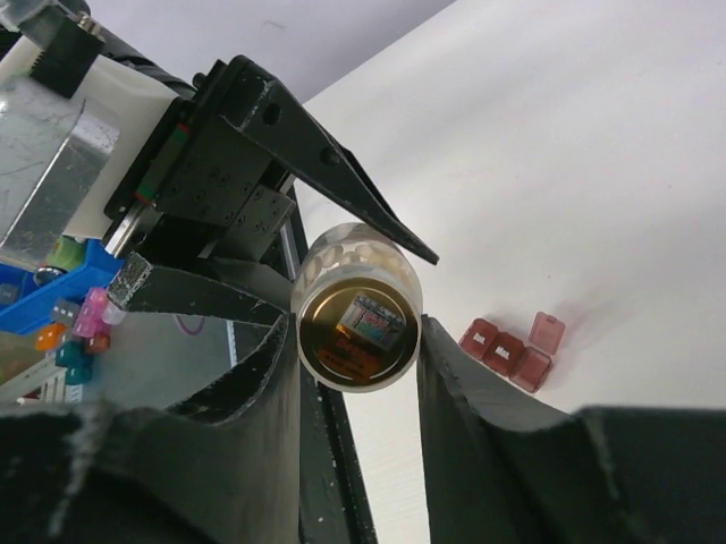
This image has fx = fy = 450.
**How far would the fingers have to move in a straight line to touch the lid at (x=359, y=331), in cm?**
Roughly 1.4 cm

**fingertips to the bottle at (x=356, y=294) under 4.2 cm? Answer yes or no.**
Yes

